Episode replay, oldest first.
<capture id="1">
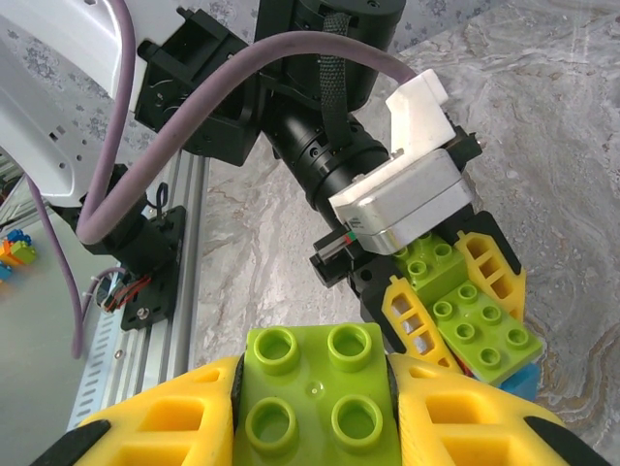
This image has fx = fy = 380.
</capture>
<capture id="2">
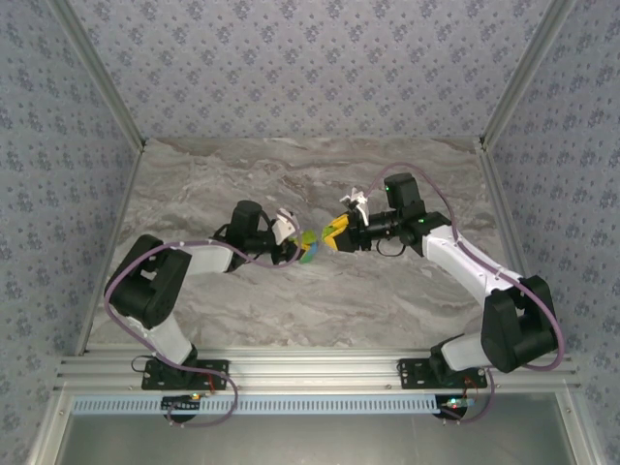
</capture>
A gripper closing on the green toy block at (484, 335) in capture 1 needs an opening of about 33 mm.
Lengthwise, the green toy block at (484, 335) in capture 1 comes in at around 48 mm.
